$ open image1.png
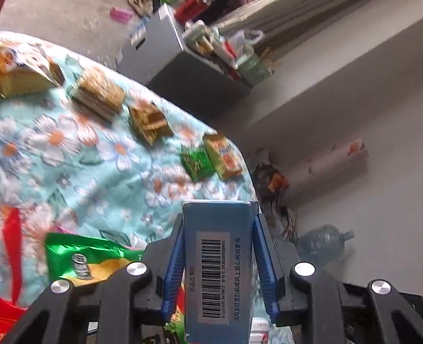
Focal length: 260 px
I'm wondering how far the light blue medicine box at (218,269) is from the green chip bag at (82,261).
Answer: 15.6 cm
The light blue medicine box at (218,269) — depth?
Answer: 10.2 cm
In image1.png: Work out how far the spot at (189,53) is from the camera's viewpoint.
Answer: 94.6 cm
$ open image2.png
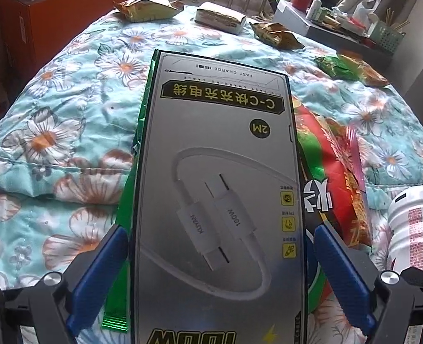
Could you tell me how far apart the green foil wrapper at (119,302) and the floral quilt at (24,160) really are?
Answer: 12.6 cm
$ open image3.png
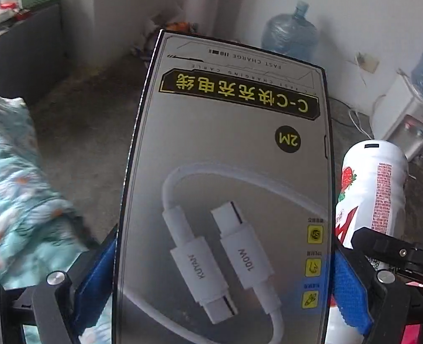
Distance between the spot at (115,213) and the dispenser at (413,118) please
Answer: 136.7 cm
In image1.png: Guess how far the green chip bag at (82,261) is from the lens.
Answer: 19.7 cm
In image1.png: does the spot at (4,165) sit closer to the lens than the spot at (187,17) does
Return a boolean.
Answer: True
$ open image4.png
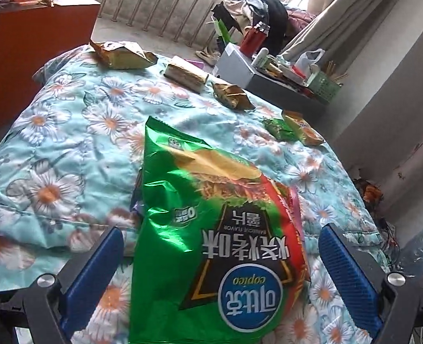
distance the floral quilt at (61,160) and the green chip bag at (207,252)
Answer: 15.6 cm
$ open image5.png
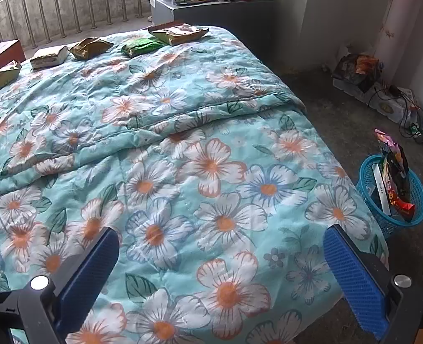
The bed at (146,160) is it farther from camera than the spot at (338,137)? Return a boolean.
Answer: False
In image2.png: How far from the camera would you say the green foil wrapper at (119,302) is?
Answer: 12.6 cm
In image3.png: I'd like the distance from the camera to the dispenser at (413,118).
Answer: 96.2 cm
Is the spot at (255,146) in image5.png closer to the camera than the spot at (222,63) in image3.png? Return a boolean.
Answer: False
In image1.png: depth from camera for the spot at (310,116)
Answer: 159.9 cm
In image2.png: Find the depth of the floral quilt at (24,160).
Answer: 15.9 cm
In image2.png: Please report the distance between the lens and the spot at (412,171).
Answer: 24.6 cm
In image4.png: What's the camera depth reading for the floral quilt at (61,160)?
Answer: 21.1 cm
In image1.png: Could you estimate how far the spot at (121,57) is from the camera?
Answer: 124.9 cm
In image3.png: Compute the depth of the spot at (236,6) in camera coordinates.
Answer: 121.8 cm
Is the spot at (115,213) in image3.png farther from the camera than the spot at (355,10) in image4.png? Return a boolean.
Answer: False
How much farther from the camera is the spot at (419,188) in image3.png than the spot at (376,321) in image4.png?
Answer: 100.7 cm
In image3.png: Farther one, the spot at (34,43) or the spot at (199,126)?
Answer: The spot at (34,43)
